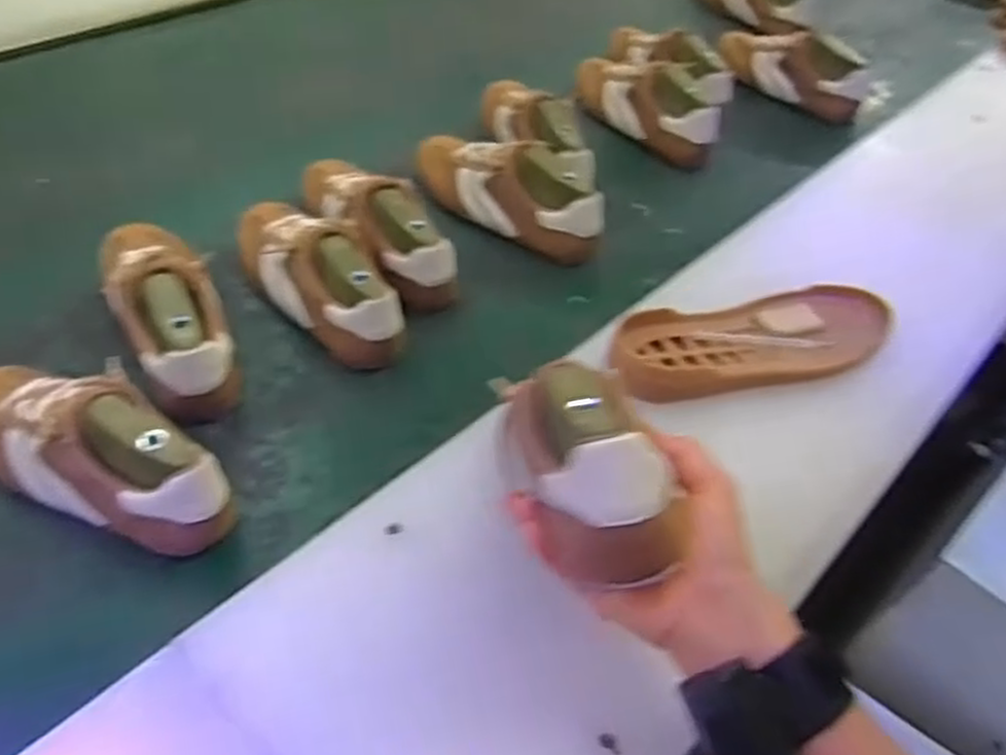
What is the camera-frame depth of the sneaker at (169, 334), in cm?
68.1
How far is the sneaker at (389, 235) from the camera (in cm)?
79.3
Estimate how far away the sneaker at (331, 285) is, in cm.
74.4
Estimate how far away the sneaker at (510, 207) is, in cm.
85.9
